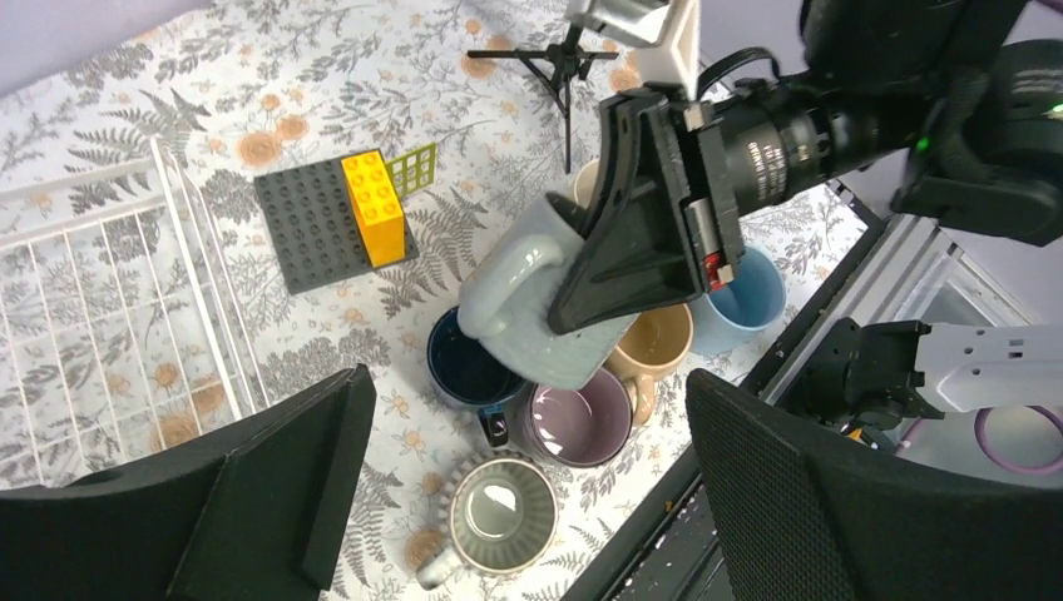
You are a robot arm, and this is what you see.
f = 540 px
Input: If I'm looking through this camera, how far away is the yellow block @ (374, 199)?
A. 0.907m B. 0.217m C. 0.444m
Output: C.
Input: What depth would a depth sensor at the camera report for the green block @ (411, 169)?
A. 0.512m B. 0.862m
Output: A.
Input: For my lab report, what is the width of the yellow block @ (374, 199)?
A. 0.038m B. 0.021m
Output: A.
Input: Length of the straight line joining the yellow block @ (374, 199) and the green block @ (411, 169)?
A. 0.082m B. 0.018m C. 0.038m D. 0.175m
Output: A.
